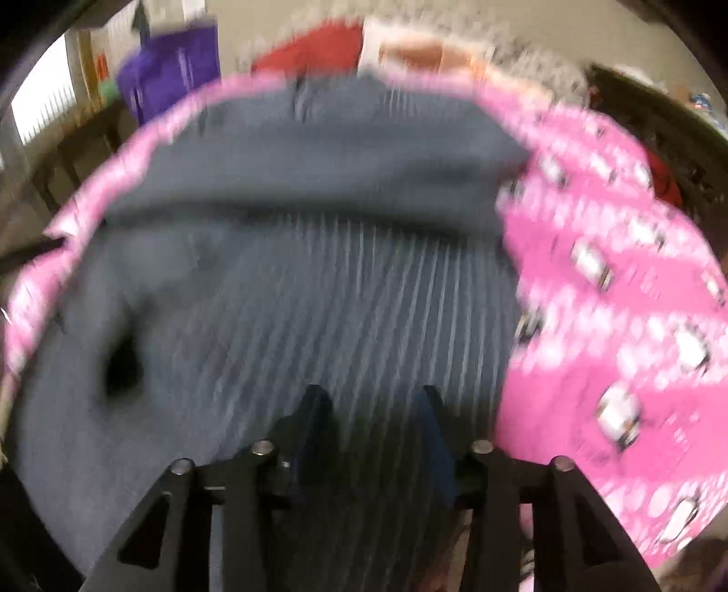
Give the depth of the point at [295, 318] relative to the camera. 133 millimeters.
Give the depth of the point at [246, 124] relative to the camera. 245 millimeters.
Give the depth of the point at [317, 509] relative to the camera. 88 millimeters.
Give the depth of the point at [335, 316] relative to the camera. 137 millimeters.
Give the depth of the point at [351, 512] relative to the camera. 88 millimeters.
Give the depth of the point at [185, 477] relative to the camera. 56 millimeters.
